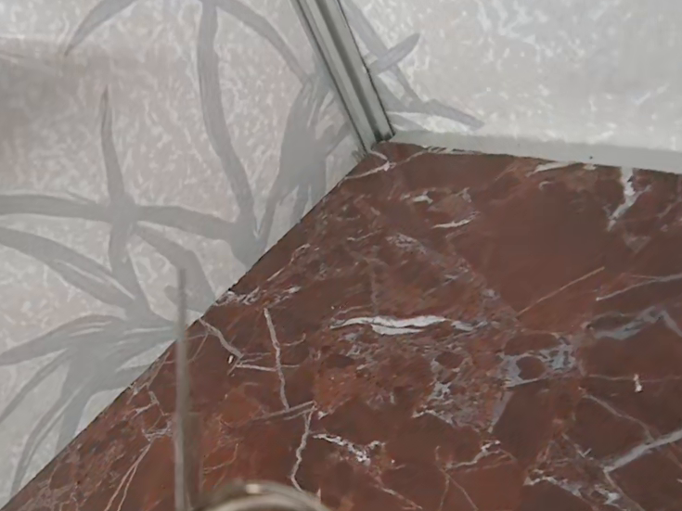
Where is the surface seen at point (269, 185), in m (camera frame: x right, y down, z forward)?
(-0.089, -0.075, 0.763)

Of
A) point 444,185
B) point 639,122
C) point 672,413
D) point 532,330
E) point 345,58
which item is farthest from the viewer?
point 345,58

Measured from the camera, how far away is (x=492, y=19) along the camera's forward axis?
614 millimetres

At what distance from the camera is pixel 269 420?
19.88 inches

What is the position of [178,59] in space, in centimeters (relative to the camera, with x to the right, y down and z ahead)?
(-17.3, -18.9, 67.2)

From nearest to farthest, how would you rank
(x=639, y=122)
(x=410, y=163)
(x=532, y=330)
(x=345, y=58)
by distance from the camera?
(x=532, y=330), (x=639, y=122), (x=410, y=163), (x=345, y=58)

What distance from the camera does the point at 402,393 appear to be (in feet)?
1.54

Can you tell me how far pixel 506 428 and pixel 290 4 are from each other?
1.645 feet

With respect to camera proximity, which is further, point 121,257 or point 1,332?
point 121,257

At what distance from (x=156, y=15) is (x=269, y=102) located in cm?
15.3

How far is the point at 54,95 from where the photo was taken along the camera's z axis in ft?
1.98

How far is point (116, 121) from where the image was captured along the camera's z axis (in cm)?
64.4

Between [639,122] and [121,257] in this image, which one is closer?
[639,122]

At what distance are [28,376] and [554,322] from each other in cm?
51.2

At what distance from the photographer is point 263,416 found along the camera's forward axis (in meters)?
0.51

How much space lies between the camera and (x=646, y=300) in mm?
449

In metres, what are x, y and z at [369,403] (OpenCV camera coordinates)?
(0.019, 0.104, 0.475)

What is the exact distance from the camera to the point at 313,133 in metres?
0.78

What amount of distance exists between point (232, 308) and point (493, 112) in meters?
0.30

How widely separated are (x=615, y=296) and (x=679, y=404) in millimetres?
91

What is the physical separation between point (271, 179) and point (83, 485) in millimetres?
394

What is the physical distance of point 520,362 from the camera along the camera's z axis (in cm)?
45.1

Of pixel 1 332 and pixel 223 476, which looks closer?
pixel 223 476
